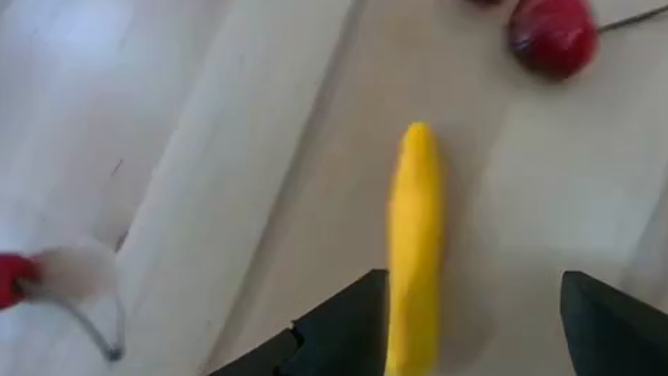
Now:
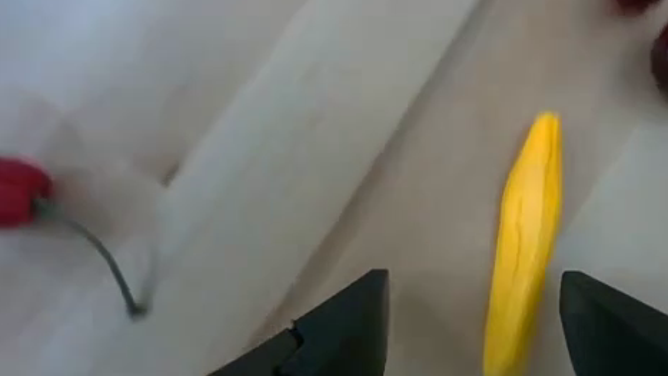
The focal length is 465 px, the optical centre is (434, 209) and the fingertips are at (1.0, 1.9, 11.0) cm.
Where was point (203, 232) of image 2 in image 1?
[152, 284]
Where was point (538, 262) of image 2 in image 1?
[424, 264]
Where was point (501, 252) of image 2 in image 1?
[393, 261]
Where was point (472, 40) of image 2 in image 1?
[347, 67]
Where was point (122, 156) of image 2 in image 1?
[80, 233]
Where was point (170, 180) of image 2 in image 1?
[121, 245]
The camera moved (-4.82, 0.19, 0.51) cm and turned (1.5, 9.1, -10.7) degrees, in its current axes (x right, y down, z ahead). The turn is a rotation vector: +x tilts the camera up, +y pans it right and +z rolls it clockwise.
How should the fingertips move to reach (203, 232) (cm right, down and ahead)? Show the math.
In image 1: (152, 284)
Lens distortion: small
Corrected for the turn = (152, 284) rotated by (-1.5, -9.1, 10.7) degrees = (26, 238)
Shift in x = 26 - 203 = -177 px
Pixels from centre = 26 - 434 = -408 px
Depth = (focal length * move right - pixels from centre * move ahead) / shift = (465 * (-4.82) - (-408) * 0.51) / (-177) = (-2241.3 - (-208.08)) / (-177) = -2033.22 / (-177) = 11.5 cm
Right of the camera = (x - centre x) * depth / focal length = (203 - 434) * 11.5 / 465 = -5.7 cm
Down from the camera = (y - centre y) * depth / focal length = (232 - 209) * 11.5 / 465 = 0.6 cm
Offset = (right, down, depth) - fingertips = (-5.7, 0.6, 11.5) - (1.0, 1.9, 11.0) = (-6.7, -1.3, 0.5) cm
Would closing now pinch that exact spot? no
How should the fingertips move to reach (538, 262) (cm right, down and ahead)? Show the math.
In image 1: (424, 264)
Lens distortion: small
Corrected for the turn = (424, 264) rotated by (-1.5, -9.1, 10.7) degrees = (338, 268)
Shift in x = 338 - 538 = -200 px
Pixels from centre = 338 - 434 = -96 px
Depth = (focal length * move right - pixels from centre * move ahead) / shift = (465 * (-4.82) - (-96) * 0.51) / (-200) = (-2241.3 - (-48.96)) / (-200) = -2192.34 / (-200) = 11.0 cm
Right of the camera = (x - centre x) * depth / focal length = (538 - 434) * 11.0 / 465 = 2.5 cm
Down from the camera = (y - centre y) * depth / focal length = (262 - 209) * 11.0 / 465 = 1.3 cm
Offset = (right, down, depth) - fingertips = (2.5, 1.3, 11.0) - (1.0, 1.9, 11.0) = (1.5, -0.6, 0.0) cm
Would closing now pinch that exact spot? yes
